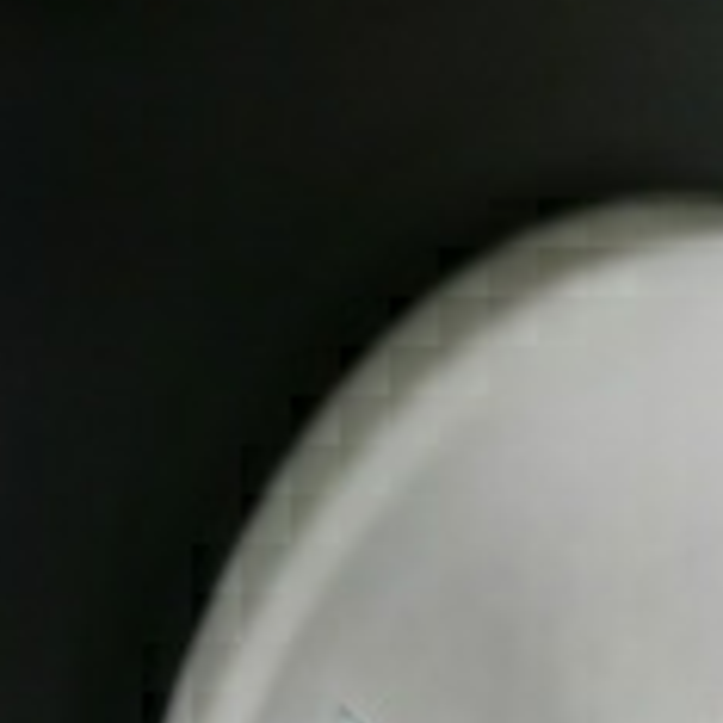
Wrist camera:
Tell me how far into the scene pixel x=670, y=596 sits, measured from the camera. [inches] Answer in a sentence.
The camera is 7.1 in from pixel x=670, y=596.
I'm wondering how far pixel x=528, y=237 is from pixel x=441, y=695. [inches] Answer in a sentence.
They're about 1.8 in apart.
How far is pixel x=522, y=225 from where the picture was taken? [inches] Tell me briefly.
Roughly 6.7 in.
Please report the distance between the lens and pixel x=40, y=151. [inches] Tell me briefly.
About 6.0 in from the camera.
